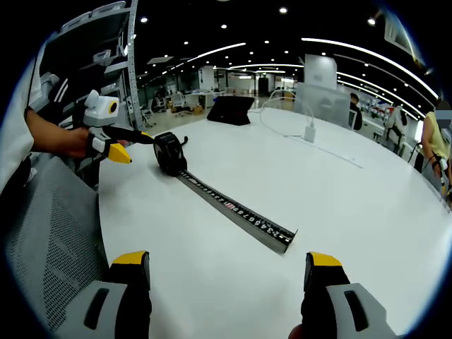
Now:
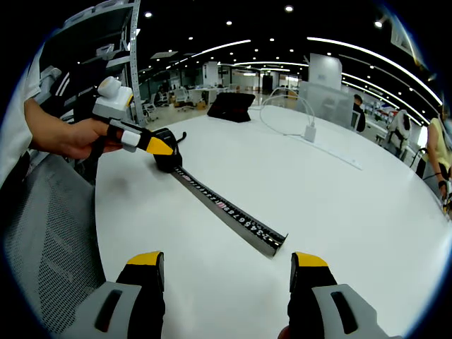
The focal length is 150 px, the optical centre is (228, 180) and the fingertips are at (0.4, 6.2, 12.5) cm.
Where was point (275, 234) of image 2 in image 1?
[285, 231]
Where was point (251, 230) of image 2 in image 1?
[262, 228]
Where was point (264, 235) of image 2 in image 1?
[274, 233]
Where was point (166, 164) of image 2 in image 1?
[171, 168]
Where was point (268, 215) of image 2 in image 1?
[275, 214]
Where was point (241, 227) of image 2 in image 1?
[252, 226]
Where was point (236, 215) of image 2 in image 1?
[245, 215]
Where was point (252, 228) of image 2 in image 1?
[262, 226]
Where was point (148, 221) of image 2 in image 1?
[156, 224]
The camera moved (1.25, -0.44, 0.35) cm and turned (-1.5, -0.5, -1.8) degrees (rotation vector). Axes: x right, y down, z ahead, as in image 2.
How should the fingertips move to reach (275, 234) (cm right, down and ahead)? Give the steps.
Match in image 1: (285, 231)
Lens distortion: small
Corrected for the turn = (285, 231) rotated by (1.5, 0.5, 1.8) degrees = (284, 229)
Shift in x = 284 − 275 = 9 px, too small to triangulate
Depth by eye ≈ 16.6 cm
Right of the camera ≈ 5.7 cm
Down from the camera ≈ 6.6 cm
Offset = (right, down, depth) − fingertips = (5.7, 6.6, 16.6) − (0.4, 6.2, 12.5) = (5.3, 0.4, 4.1) cm
Between the fingers? no
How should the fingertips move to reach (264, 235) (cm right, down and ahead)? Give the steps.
Match in image 1: (274, 233)
Lens distortion: small
Corrected for the turn = (274, 233) rotated by (1.5, 0.5, 1.8) degrees = (273, 230)
Shift in x = 273 − 264 = 9 px, too small to triangulate
Depth by eye ≈ 16.7 cm
Right of the camera ≈ 4.3 cm
Down from the camera ≈ 6.6 cm
Offset = (right, down, depth) − fingertips = (4.3, 6.6, 16.7) − (0.4, 6.2, 12.5) = (3.9, 0.4, 4.2) cm
Between the fingers? no
